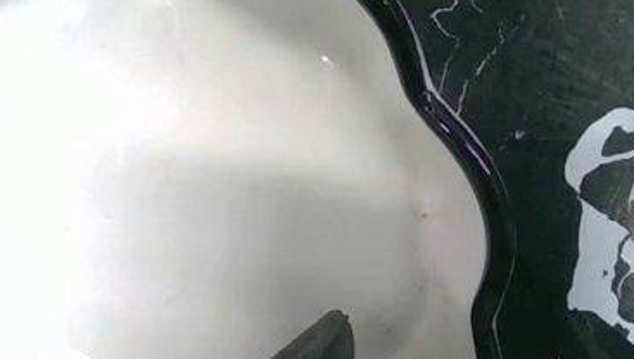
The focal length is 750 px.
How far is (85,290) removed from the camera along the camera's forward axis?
171 millimetres

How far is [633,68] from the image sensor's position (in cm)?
13.8

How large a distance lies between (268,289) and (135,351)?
0.03 metres

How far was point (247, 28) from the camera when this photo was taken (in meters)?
0.15

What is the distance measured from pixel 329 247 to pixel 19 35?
72 millimetres

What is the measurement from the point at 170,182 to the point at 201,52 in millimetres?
27

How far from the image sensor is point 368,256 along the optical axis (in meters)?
0.16

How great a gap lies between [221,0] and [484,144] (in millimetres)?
57

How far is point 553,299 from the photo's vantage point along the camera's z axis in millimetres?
154

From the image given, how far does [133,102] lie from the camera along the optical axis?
6.27 inches

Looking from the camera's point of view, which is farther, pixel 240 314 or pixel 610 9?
pixel 240 314

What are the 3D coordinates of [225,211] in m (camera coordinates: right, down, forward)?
(-0.018, 0.007, 0.162)

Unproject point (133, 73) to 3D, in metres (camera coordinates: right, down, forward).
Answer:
(-0.034, -0.020, 0.158)

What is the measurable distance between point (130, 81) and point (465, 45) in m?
0.07

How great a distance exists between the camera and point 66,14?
0.16m

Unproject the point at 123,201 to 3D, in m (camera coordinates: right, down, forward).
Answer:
(-0.039, 0.005, 0.165)

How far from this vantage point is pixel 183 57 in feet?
0.51

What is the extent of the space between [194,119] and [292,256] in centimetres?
3.4

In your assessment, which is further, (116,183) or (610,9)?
(116,183)

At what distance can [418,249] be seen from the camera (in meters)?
0.16
